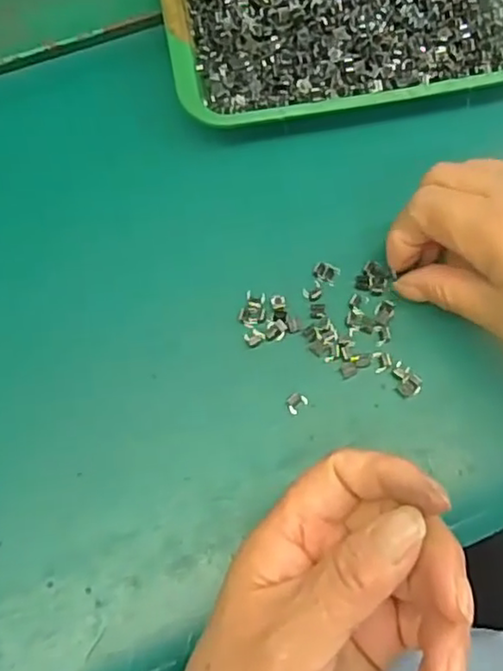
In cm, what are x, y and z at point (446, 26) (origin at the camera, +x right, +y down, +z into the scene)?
(10.1, -16.0, 31.7)

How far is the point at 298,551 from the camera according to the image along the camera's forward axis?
23.4 centimetres

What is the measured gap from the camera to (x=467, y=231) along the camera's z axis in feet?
0.79

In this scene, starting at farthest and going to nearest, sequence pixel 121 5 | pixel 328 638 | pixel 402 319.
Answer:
pixel 121 5
pixel 402 319
pixel 328 638

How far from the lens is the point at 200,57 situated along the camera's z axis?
1.063 ft

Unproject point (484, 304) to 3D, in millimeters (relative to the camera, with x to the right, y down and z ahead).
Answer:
(94, -12, 257)

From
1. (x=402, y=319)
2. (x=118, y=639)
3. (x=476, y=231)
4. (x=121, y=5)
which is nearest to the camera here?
(x=476, y=231)

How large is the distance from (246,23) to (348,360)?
180 millimetres

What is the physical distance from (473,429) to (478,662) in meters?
0.21

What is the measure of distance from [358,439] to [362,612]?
0.280 feet

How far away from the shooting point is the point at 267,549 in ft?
0.77

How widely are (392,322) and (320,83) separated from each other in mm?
125

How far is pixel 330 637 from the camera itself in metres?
0.21

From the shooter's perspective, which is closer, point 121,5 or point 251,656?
point 251,656

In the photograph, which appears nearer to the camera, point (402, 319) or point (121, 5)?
point (402, 319)

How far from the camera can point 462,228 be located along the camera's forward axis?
0.24m

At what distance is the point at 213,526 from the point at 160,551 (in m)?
0.02

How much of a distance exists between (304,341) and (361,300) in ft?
0.11

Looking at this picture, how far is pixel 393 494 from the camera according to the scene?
22.6 centimetres

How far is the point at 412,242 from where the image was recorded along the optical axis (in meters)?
0.27

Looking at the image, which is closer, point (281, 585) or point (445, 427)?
point (281, 585)

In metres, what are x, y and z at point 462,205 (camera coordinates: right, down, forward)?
(0.081, -0.050, 0.242)

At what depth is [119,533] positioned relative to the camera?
279 millimetres
